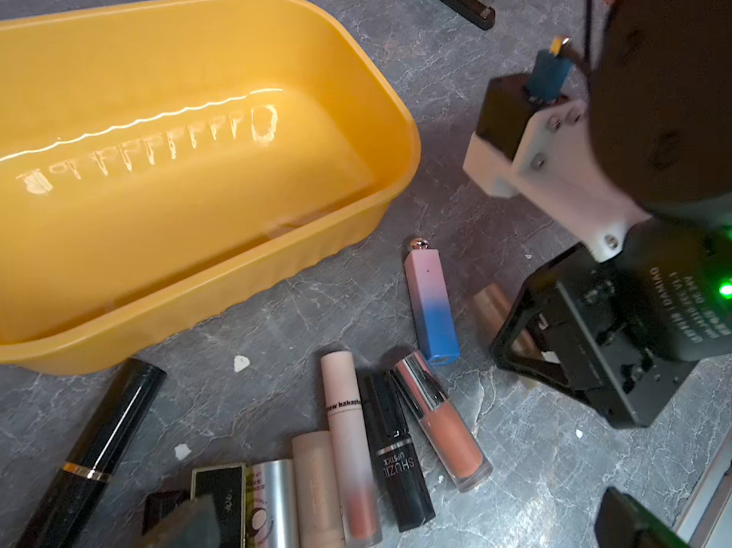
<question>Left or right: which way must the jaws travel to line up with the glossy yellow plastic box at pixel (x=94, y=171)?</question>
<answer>left</answer>
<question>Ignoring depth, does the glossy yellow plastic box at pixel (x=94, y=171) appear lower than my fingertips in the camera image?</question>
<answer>no</answer>
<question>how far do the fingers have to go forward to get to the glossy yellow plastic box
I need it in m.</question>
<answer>0.186</answer>
